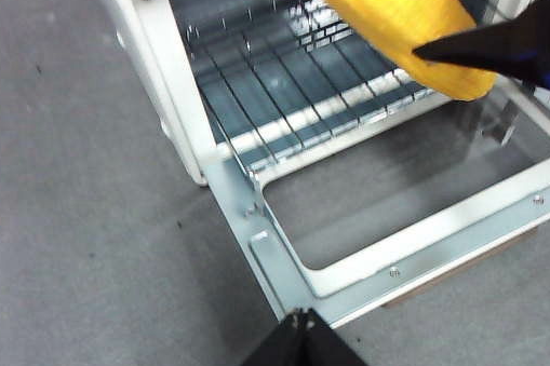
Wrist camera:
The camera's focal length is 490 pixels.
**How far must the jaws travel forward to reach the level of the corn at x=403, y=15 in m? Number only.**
0.195

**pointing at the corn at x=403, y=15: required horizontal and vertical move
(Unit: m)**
0.055 right and 0.085 up

